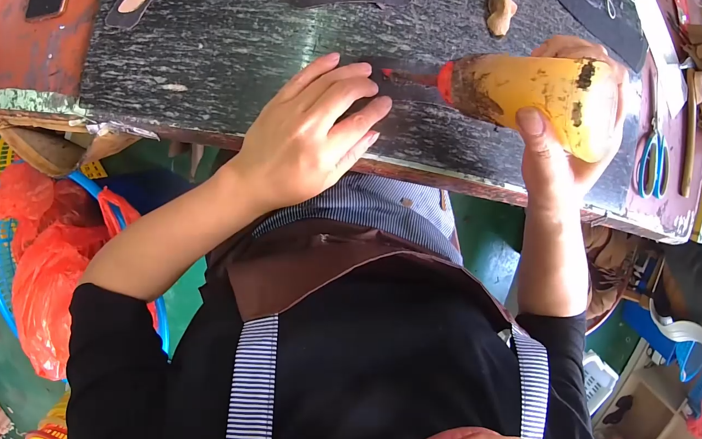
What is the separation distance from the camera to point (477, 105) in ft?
0.588

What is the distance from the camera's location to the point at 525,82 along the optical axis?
0.140 metres

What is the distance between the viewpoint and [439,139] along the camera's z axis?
295 mm

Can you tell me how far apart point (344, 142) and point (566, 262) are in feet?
0.717

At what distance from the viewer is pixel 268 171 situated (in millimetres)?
250

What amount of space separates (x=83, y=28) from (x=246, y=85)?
0.215 metres

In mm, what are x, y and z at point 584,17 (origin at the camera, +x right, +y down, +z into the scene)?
(283, -228, 273)

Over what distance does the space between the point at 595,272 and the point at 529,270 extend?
85.1 cm

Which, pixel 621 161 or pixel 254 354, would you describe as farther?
pixel 621 161

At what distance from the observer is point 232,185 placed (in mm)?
261

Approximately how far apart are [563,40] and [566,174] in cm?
7.7

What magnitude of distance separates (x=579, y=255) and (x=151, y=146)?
118.4cm

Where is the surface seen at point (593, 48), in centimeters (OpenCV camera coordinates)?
(13.7, -9.0, 13.4)

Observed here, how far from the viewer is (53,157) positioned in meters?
0.319

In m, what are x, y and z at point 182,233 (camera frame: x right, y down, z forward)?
(-0.136, 0.013, 0.251)

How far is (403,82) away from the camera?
0.276 metres

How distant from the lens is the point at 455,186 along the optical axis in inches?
13.47

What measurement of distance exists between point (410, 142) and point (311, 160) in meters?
0.101

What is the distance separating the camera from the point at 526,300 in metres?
0.331
